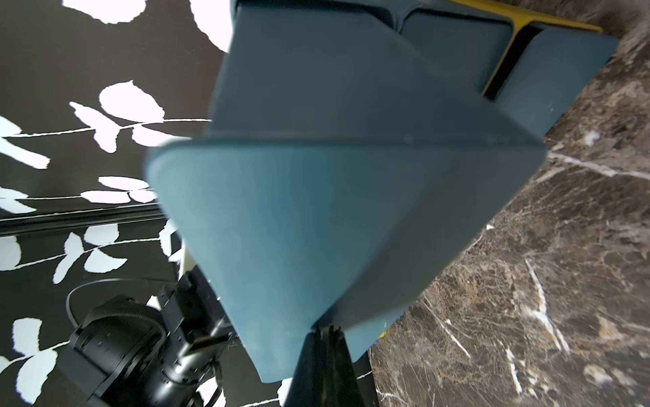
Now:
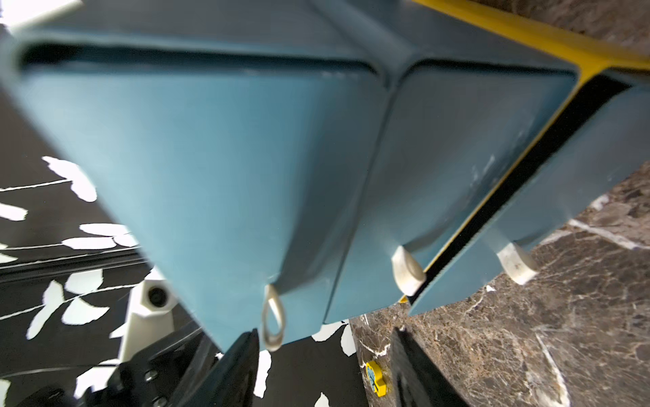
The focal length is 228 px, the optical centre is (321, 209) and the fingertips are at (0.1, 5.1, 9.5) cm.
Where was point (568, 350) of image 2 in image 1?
[550, 267]
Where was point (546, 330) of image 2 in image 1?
[534, 254]
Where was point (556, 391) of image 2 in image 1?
[536, 302]
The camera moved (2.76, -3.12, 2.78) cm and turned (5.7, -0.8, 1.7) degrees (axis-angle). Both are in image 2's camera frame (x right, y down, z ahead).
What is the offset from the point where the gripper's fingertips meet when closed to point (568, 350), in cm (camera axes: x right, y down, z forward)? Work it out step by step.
Same point in image 1: (550, 267)
Lens distortion: small
With the camera's turn undone = (550, 267) rotated by (-5.7, 0.8, -1.7) degrees = (566, 286)
Disparity in y = 286 − 350 = -64 px
Pixels from centre = 286 − 209 = 77 px
Depth = (focal length × move down − pixels from centre × move ahead) / disparity = (228 × (-3.12) − 77 × 2.78) / (-64) = (-711.36 − 214.06) / (-64) = -925.42 / (-64) = 14.5 cm
Right of the camera ≈ 15.8 cm
Down from the camera ≈ 8.4 cm
From the fingertips = (right, down, depth) − fingertips = (15.8, 8.4, 14.5) − (0.1, 5.1, 9.5) = (15.7, 3.3, 5.0) cm
Is that point where the fingertips would close? no
